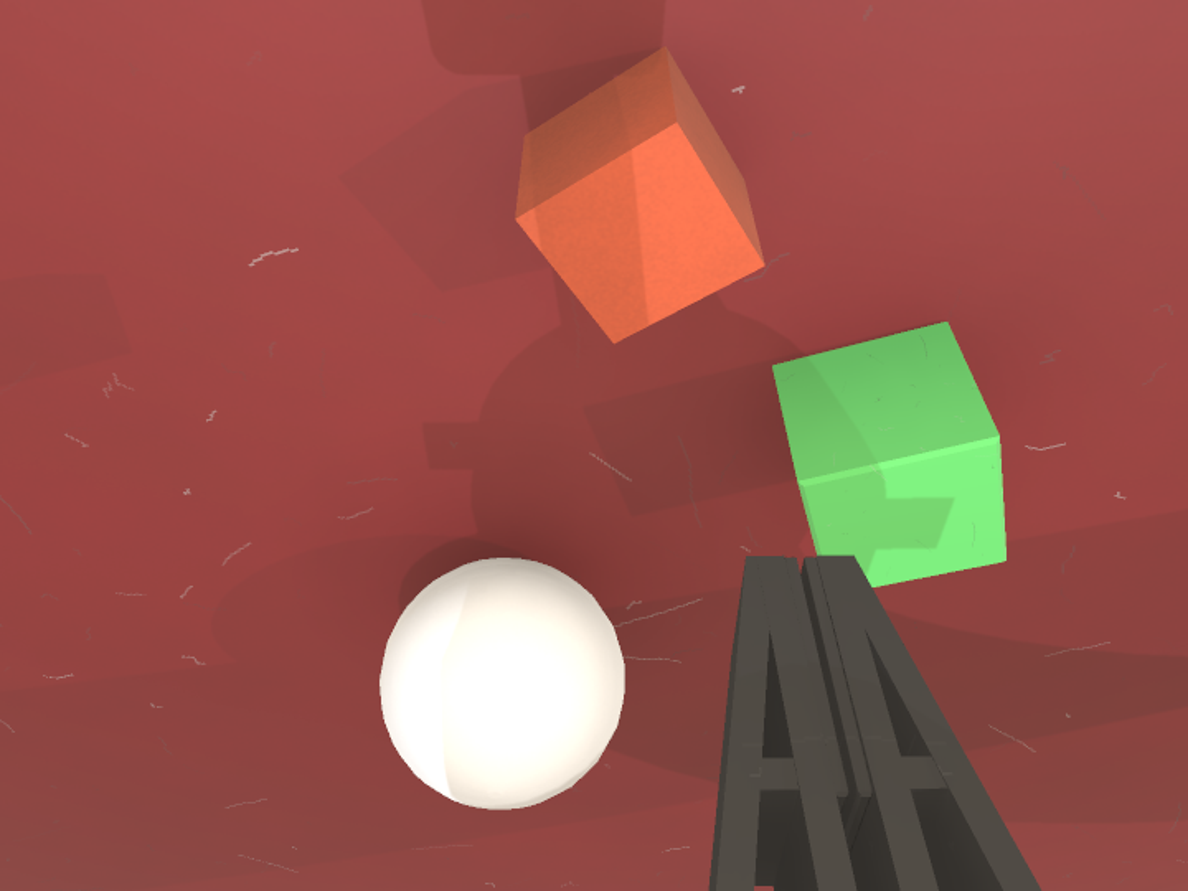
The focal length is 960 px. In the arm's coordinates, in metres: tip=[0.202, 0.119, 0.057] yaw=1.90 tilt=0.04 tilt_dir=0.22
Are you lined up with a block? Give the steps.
Block: pixel (637, 200)
Where the gripper would land: (724, 261)
Offset right in the picture: about -0.014 m
Offset up in the picture: about 0.010 m
Picture right, in the arm's axes = (cos(yaw), sin(yaw)) = (cos(1.90), sin(1.90)) = (-0.323, 0.946)
Picture up, in the arm's axes = (-sin(yaw), cos(yaw)) = (-0.946, -0.323)
Move = offset right * picture right + offset up * picture up = -0.014 * (-0.323, 0.946) + 0.010 * (-0.946, -0.323) = (-0.005, -0.016) m
New position = tip + move = (0.202, 0.119) + (-0.005, -0.016) = (0.197, 0.103) m
Distance to move = sqrt((-0.005)^2 + (-0.016)^2) = 0.017 m
Lined up (within 0.02 m)? 0.017 < 0.02, so yes
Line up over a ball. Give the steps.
Ball: pixel (502, 683)
Where the gripper would land: (724, 261)
Offset right in the picture: about -0.039 m
Offset up in the picture: about -0.090 m
Picture right, in the arm's axes = (cos(yaw), sin(yaw)) = (cos(1.90), sin(1.90)) = (-0.323, 0.946)
Picture up, in the arm's axes = (-sin(yaw), cos(yaw)) = (-0.946, -0.323)
Move = offset right * picture right + offset up * picture up = -0.039 * (-0.323, 0.946) + (-0.090) * (-0.946, -0.323) = (0.098, -0.008) m
New position = tip + move = (0.202, 0.119) + (0.098, -0.008) = (0.300, 0.111) m
Distance to move = sqrt(0.098^2 + (-0.008)^2) = 0.098 m
Lined up before moving (within 0.02 m)? 0.098 >= 0.02, so no
